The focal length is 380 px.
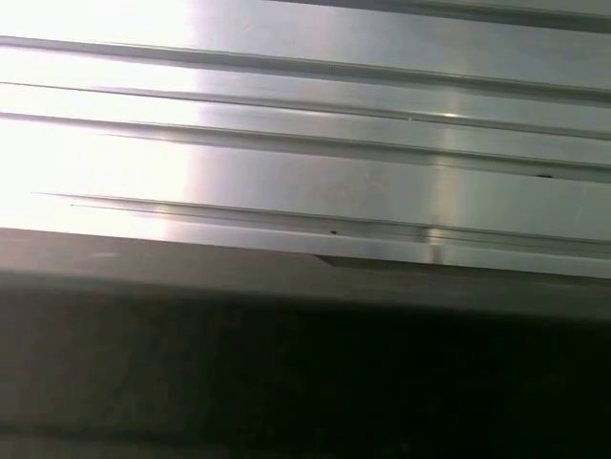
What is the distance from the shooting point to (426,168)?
20.2 centimetres

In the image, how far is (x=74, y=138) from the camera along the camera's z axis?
0.645 ft

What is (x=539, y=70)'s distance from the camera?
0.648ft

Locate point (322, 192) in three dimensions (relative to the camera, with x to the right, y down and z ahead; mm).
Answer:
(10, -22, 202)

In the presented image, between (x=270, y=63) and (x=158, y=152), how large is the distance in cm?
7.5

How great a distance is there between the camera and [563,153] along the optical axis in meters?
0.20

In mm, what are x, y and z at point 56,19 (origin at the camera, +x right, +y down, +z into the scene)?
(-126, -109, 191)

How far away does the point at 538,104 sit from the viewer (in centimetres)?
19.9

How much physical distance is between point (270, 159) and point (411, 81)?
0.277 feet

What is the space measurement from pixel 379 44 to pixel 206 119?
9.8cm

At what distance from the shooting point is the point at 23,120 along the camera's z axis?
0.19m

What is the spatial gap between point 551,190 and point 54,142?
266 millimetres

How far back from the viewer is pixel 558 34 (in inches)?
7.73

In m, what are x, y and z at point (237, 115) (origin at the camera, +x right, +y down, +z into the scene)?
(-0.034, -0.061, 0.196)

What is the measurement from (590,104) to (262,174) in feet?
0.59

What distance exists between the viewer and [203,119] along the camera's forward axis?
0.643 feet

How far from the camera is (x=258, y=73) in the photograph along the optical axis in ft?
0.64

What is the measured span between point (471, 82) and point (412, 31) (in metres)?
0.04
